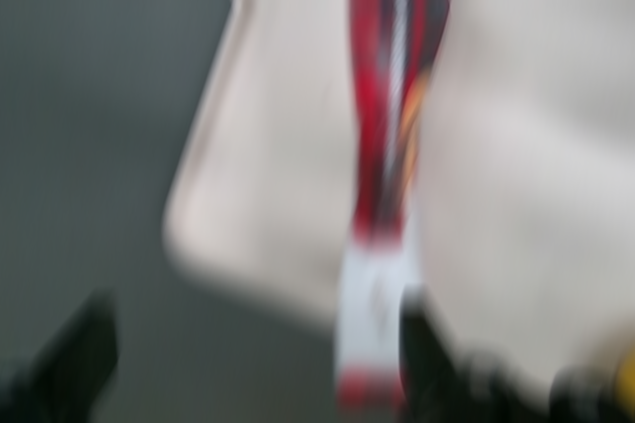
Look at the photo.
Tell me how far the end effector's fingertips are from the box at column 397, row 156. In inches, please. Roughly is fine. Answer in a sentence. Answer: The fingertips are 5 inches from the box at column 397, row 156.
